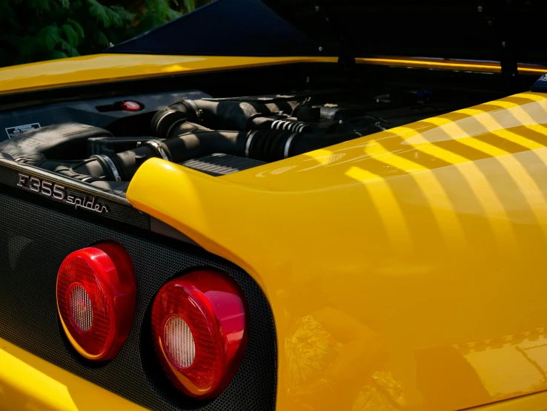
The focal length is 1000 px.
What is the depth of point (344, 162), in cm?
125.0
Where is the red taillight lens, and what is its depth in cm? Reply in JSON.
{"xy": [199, 331], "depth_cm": 115.3}
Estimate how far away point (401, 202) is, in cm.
116.1
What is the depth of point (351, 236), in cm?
112.1
